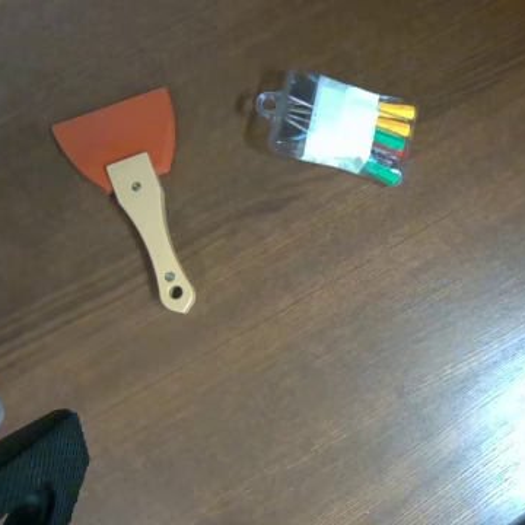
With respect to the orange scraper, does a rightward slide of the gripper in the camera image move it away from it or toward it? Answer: Away from it
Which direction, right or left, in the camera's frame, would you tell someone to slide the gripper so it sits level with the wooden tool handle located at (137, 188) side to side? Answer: Left
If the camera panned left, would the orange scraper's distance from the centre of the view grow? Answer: No
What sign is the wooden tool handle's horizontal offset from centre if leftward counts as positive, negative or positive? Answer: Positive
